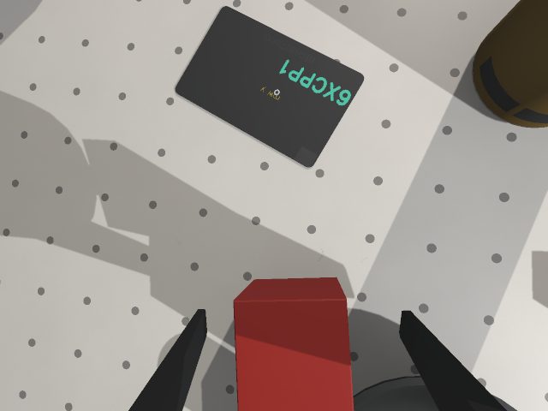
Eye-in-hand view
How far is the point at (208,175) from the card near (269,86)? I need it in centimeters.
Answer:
5.6 cm
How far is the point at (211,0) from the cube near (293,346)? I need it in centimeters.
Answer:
17.6 cm
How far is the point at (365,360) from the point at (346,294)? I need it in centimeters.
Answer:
3.1 cm
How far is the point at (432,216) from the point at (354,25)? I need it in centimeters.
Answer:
10.3 cm
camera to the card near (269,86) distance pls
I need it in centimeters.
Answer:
15.2 cm
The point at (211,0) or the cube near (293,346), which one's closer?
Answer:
the cube near (293,346)
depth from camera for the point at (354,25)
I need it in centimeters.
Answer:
14.9 cm
